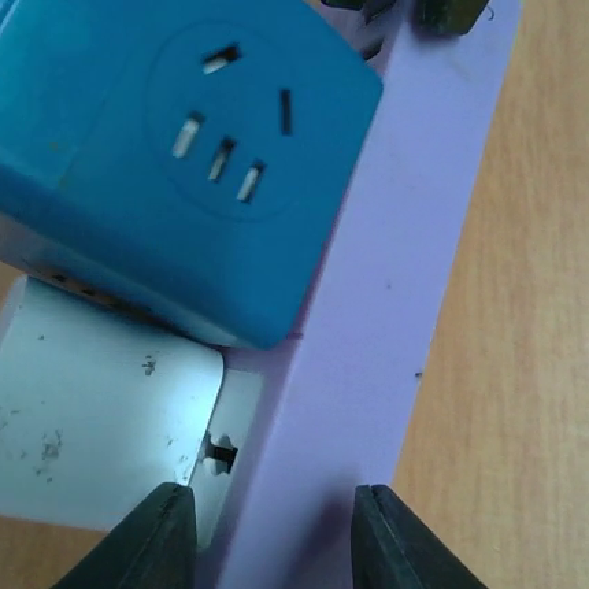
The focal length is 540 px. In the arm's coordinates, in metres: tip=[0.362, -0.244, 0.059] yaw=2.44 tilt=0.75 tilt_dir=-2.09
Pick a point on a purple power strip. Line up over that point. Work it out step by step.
Purple power strip: pixel (336, 404)
Going straight down, the gripper lands at: (275, 514)
Offset right in the image ~ 0.011 m
Offset up in the image ~ 0.020 m
Image right, in the arm's axes = (cos(yaw), sin(yaw)) = (cos(2.44), sin(2.44)) = (-0.764, 0.645)
Image up, in the arm's axes = (-sin(yaw), cos(yaw)) = (-0.645, -0.764)
Move = offset right * image right + offset up * image up = 0.011 * (-0.764, 0.645) + 0.020 * (-0.645, -0.764) = (-0.021, -0.008) m
New position = tip + move = (0.362, -0.244) + (-0.021, -0.008) = (0.341, -0.252) m
Length of the move = sqrt((-0.021)**2 + (-0.008)**2) = 0.022 m
Lined up already (within 0.02 m)? 0.022 >= 0.02, so no
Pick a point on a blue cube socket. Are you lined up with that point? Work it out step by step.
Blue cube socket: pixel (149, 154)
Going straight down, the gripper lands at: (275, 514)
Offset right in the image ~ -0.013 m
Offset up in the image ~ 0.052 m
Image right, in the arm's axes = (cos(yaw), sin(yaw)) = (cos(2.44), sin(2.44)) = (-0.764, 0.645)
Image up, in the arm's axes = (-sin(yaw), cos(yaw)) = (-0.645, -0.764)
Move = offset right * image right + offset up * image up = -0.013 * (-0.764, 0.645) + 0.052 * (-0.645, -0.764) = (-0.024, -0.048) m
New position = tip + move = (0.362, -0.244) + (-0.024, -0.048) = (0.338, -0.292) m
Length of the move = sqrt((-0.024)**2 + (-0.048)**2) = 0.054 m
Lined up (within 0.02 m)? 0.054 >= 0.02, so no
